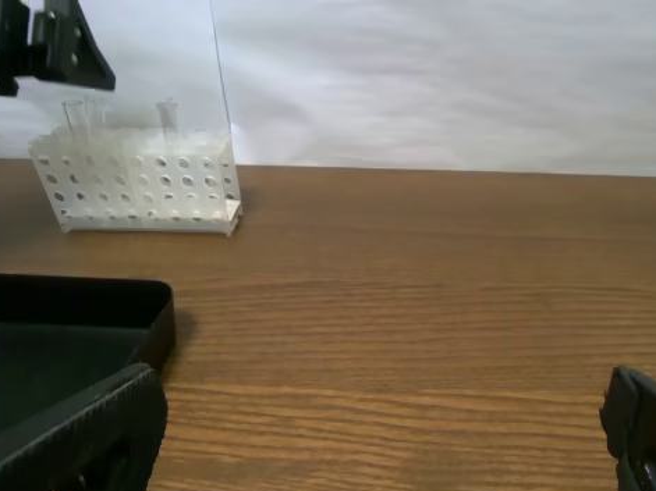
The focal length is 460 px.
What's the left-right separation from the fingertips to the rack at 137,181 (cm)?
26.1 left
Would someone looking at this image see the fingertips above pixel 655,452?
yes
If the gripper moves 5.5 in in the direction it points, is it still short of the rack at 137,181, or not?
yes
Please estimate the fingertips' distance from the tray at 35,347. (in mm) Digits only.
342
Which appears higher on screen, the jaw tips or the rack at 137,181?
the rack at 137,181
